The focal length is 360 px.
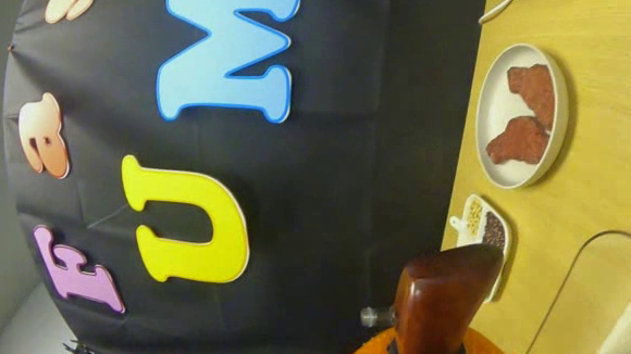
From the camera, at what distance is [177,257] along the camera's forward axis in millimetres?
767

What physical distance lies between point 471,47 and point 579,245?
0.49 m

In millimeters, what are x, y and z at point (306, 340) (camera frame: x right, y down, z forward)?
(-53, 466, 807)

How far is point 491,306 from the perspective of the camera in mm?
486

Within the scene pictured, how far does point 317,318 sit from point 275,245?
0.784 feet

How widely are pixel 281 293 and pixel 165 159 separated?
0.42 m

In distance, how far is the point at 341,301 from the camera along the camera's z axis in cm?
77.3

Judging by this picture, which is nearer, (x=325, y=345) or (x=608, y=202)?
(x=608, y=202)

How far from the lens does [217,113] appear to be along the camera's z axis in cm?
67.3

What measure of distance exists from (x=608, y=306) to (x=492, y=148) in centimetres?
31.4

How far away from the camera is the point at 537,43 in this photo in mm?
375

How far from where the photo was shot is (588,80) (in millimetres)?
276

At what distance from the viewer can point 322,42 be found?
0.61 metres

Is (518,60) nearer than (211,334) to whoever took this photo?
Yes

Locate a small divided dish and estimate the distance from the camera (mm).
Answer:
(482, 224), 513 mm

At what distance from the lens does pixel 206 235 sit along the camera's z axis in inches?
29.47

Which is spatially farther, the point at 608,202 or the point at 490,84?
the point at 490,84

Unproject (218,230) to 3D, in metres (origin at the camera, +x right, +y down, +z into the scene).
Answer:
(-0.219, 0.128, 0.736)
